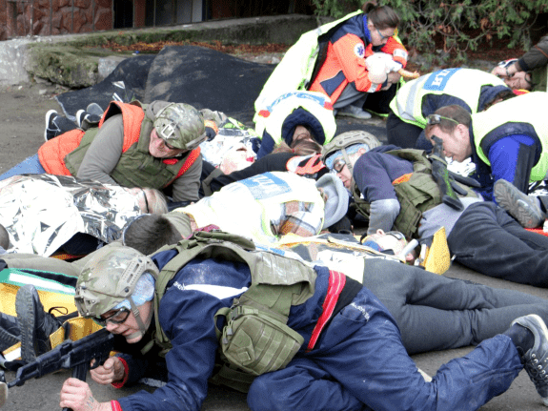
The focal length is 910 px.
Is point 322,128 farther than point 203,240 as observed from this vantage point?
Yes

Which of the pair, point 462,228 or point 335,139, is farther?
point 335,139

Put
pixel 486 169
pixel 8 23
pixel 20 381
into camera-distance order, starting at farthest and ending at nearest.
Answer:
pixel 8 23, pixel 486 169, pixel 20 381

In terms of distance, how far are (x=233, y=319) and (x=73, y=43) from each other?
6650mm

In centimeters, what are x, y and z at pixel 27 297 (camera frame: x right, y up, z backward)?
(-80, -30, -289)

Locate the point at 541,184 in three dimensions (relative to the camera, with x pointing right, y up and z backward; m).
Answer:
(1.50, 0.12, -5.21)

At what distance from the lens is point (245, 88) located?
7.23 m

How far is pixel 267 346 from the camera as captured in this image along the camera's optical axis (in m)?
2.73

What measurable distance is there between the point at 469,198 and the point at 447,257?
45 centimetres

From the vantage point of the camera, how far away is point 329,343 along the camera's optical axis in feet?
9.46

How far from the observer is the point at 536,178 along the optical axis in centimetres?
512

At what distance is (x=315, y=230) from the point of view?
4.45m

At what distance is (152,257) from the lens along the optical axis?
294 centimetres

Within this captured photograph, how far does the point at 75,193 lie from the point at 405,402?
2.08 meters

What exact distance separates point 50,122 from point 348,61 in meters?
2.22

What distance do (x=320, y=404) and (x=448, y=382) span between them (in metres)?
0.40

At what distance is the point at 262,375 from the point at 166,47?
16.2 ft

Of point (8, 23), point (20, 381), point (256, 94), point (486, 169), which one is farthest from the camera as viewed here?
point (8, 23)

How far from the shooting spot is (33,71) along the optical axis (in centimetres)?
848

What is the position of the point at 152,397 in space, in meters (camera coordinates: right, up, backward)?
(-0.37, -0.59, -2.76)

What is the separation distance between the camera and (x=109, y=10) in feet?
32.4

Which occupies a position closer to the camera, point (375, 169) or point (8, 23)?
point (375, 169)

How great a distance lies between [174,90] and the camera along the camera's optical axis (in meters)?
7.01
